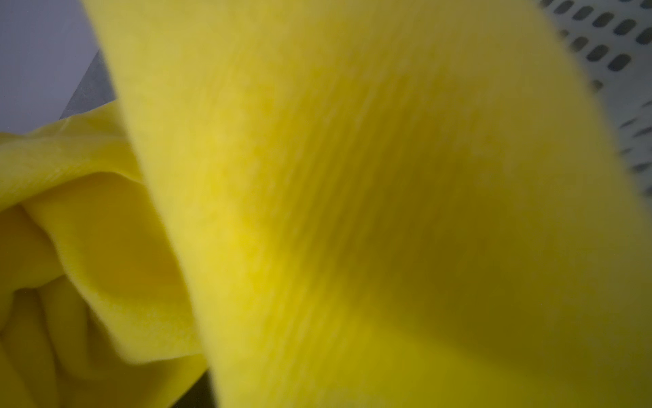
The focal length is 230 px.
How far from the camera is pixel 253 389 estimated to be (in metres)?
0.047

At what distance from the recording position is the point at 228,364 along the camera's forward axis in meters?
0.049

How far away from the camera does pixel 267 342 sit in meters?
0.046

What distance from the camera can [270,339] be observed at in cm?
4.6

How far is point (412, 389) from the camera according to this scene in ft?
0.142

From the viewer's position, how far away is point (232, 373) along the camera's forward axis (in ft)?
0.210

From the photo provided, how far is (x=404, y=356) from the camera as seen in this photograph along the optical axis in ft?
0.142

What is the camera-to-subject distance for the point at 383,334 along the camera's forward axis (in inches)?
1.72
